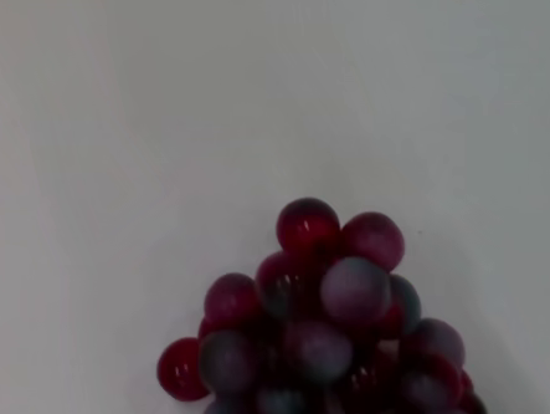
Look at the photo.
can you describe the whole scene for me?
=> a bunch of shiny red and dusky purple grapes sits at the bottom of the view, partly cut off by the edge. the rest is a plain, pale grey surface with nothing else on it. the lighting is fairly dim.
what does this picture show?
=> it shows a bunch of dark red and purple grapes on a plain pale grey surface.
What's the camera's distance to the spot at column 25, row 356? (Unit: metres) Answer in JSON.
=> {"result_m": 0.279}
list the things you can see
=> a bunch of grapes, a plain pale surface
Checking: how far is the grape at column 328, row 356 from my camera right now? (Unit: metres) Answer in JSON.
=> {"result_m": 0.218}
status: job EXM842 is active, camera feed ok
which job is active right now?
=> EXM842
